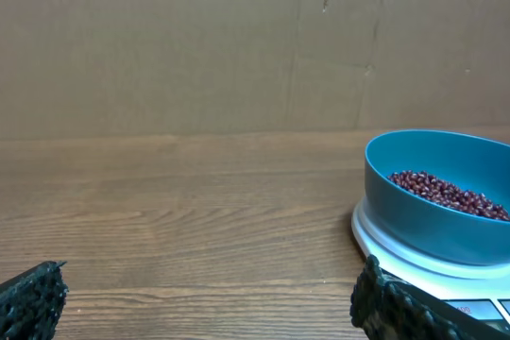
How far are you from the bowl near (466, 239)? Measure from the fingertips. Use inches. About 9.5 in from the bowl near (466, 239).
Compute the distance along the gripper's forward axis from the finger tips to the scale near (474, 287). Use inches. Something like 4.7 in.
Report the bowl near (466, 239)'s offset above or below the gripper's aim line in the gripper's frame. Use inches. Shift 3.1 in down.
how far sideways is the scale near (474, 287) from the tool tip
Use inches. Probably 8.8 in to the right.
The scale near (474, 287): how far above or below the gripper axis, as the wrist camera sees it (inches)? Moving 5.2 in down aligns it.
